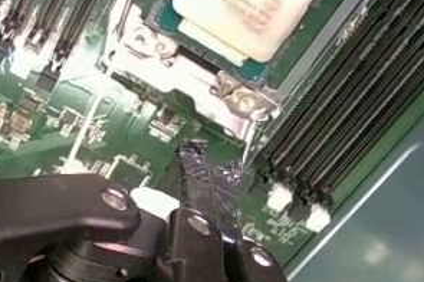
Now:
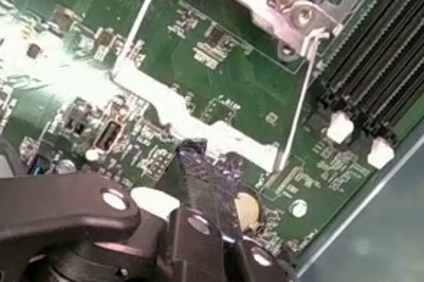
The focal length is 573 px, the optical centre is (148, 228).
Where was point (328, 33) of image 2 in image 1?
[267, 116]
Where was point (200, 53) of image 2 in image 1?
[154, 130]
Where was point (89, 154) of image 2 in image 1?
hidden
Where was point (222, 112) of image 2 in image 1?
hidden
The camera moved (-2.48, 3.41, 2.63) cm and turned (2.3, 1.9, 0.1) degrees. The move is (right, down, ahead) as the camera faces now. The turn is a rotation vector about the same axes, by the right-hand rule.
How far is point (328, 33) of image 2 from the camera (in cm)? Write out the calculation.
Same point in image 1: (267, 116)
Lens distortion: small
Without the rotation = (267, 116) rotated by (-2.3, -1.9, -0.1) degrees = (246, 140)
Disparity in y = 140 − 33 = 107 px
Pixels from centre = 140 − 228 = -88 px
Depth = (focal length × move down − pixels from centre × move ahead) / disparity = (573 × 3.41 − (-88) × 2.63) / 107 = (1953.93 − (-231.44)) / 107 = 2185.37 / 107 = 20.4 cm
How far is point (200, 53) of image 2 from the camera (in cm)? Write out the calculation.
Same point in image 1: (154, 130)
Lens distortion: small
Without the rotation = (154, 130) rotated by (-2.3, -1.9, -0.1) degrees = (135, 154)
Disparity in y = 154 − 53 = 101 px
Pixels from centre = 154 − 228 = -74 px
Depth = (focal length × move down − pixels from centre × move ahead) / disparity = (573 × 3.41 − (-74) × 2.63) / 101 = (1953.93 − (-194.62)) / 101 = 2148.55 / 101 = 21.3 cm
